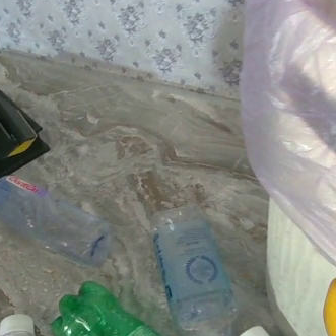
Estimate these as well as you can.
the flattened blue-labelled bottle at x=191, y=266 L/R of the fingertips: Right
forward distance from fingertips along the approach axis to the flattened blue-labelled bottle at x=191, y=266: 8.1 inches
